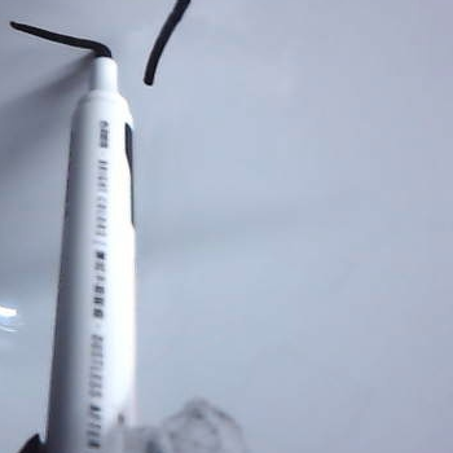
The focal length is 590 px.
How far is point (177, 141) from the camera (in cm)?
17.7
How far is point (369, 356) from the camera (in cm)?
22.5
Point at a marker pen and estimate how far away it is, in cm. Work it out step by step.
Pixel: (93, 300)
Edges: (58, 289), (135, 296)
Apparent size = sqrt((135 - 58)^2 + (296 - 289)^2) = 77 px
Physical size: about 1.5 cm
Distance = focal length * physical size / apparent size = 590 * 1.5 / 77 = 11.5 cm
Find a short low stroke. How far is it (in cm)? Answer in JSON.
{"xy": [58, 36], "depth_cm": 16.1}
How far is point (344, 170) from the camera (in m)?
0.17
